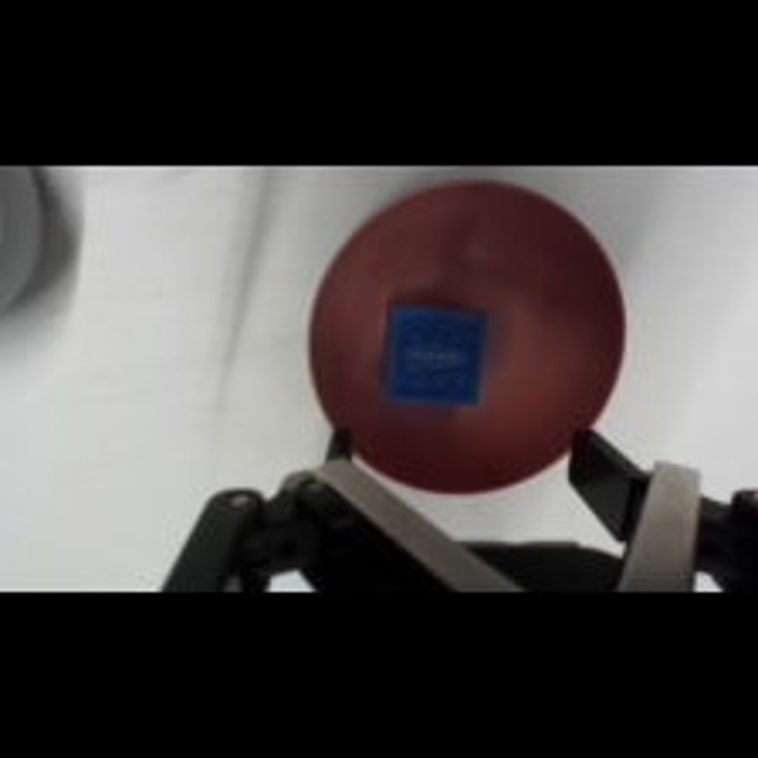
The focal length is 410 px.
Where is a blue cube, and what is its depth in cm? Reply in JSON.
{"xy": [434, 353], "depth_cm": 25.4}
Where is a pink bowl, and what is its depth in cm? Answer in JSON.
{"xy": [560, 272], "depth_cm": 24.3}
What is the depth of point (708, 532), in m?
0.101
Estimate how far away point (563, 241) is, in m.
0.227
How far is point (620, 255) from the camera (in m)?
0.273
